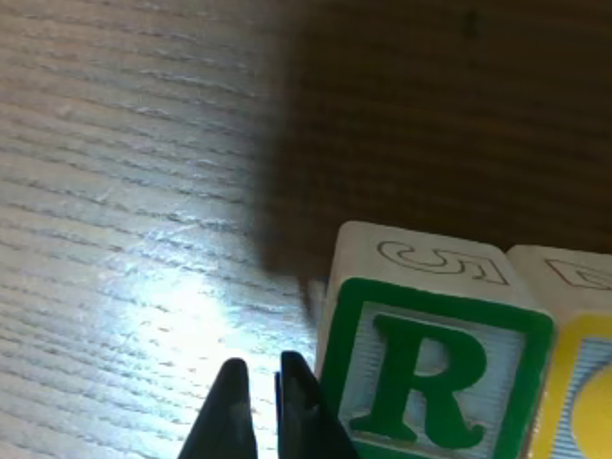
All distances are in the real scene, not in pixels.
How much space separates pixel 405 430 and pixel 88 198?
74 millimetres

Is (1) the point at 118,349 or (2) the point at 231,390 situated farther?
(1) the point at 118,349

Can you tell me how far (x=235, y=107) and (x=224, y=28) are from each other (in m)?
0.01

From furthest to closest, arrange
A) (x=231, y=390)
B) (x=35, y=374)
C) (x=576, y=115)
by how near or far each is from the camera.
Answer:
(x=35, y=374), (x=576, y=115), (x=231, y=390)

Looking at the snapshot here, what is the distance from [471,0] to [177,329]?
0.278ft

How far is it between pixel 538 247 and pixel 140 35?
0.08m

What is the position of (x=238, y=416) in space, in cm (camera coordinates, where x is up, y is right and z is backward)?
(-2.4, -0.9, -7.7)

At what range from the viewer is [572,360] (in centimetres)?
8.7

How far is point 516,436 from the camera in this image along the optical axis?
0.09m

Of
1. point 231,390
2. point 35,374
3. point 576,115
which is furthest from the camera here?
point 35,374

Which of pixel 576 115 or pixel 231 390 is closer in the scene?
pixel 231 390

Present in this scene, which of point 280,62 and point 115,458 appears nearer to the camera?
point 280,62

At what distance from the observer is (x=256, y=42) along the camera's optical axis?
0.349ft

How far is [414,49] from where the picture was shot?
0.346 feet

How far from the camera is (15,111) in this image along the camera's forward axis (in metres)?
0.11

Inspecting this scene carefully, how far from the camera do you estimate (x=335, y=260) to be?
0.347 ft

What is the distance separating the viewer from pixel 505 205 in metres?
0.11

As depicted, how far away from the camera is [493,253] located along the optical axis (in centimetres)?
10.8

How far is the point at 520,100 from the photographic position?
0.11 meters

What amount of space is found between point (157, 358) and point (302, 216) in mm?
44

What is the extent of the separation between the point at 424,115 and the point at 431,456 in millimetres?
57

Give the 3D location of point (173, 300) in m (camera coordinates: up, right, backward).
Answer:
(-0.015, -0.028, -0.121)

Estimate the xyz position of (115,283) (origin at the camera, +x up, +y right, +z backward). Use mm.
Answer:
(-11, -40, -121)
